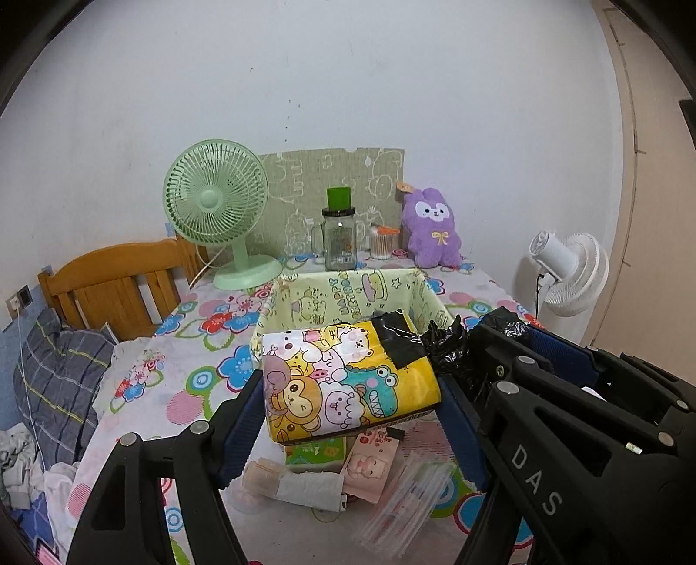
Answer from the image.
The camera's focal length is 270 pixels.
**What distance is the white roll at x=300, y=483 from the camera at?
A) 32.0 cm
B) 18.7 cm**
B

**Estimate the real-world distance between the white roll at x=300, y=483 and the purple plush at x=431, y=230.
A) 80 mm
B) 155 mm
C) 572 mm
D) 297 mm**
C

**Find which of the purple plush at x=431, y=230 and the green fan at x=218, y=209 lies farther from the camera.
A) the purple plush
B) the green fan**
A

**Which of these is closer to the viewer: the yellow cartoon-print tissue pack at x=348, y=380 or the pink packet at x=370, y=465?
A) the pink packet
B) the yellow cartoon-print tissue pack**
B

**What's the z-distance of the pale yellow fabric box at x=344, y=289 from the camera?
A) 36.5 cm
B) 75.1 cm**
A

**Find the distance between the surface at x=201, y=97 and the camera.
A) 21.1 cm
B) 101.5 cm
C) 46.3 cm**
C

